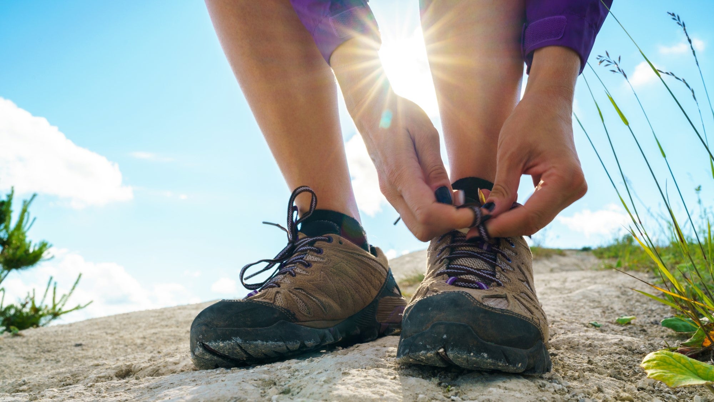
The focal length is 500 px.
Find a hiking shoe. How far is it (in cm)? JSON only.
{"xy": [302, 302], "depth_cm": 39.8}
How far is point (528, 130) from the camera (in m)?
0.330
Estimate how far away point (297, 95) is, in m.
0.457
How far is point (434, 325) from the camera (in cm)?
30.7
